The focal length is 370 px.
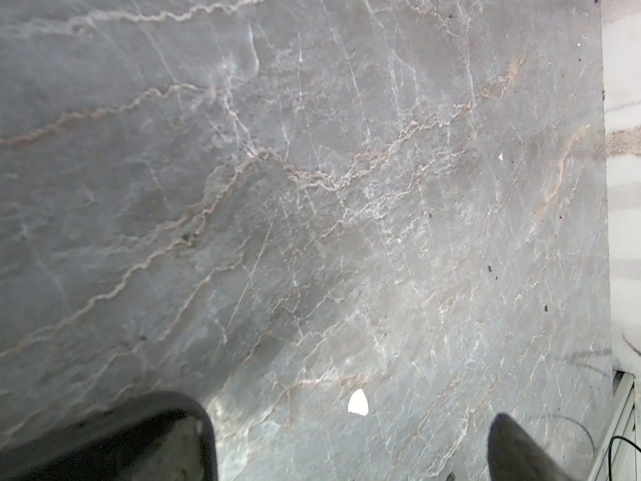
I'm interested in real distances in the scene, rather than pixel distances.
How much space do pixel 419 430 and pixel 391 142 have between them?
12.4 cm

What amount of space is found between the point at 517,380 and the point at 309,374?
0.187 metres

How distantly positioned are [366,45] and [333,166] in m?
0.049

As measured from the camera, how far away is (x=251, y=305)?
114 mm

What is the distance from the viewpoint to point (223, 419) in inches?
4.34

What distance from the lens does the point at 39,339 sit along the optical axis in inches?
3.24

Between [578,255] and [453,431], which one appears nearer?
[453,431]

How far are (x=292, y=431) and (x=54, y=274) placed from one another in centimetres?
8.3

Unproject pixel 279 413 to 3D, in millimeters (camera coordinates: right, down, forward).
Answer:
(-13, 52, 123)

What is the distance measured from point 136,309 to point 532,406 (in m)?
0.280

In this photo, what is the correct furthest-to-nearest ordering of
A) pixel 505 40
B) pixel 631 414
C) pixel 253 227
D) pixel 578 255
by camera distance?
pixel 631 414 > pixel 578 255 > pixel 505 40 > pixel 253 227

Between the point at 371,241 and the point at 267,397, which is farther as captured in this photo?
the point at 371,241

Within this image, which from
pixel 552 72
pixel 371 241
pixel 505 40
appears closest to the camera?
pixel 371 241

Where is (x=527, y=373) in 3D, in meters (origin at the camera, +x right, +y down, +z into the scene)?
(0.148, 0.087, 0.259)

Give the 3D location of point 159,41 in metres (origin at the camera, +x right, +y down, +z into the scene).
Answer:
(-0.040, -0.048, 0.093)

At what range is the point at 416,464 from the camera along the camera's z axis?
17.5 cm

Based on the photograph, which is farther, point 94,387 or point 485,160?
point 485,160

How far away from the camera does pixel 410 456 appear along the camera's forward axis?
0.171 m

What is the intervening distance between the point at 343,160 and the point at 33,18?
9.1 cm

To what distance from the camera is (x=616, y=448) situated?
0.436 m

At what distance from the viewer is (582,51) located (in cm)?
32.8

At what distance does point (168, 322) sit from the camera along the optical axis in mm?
99

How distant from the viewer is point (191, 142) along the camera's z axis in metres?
0.100
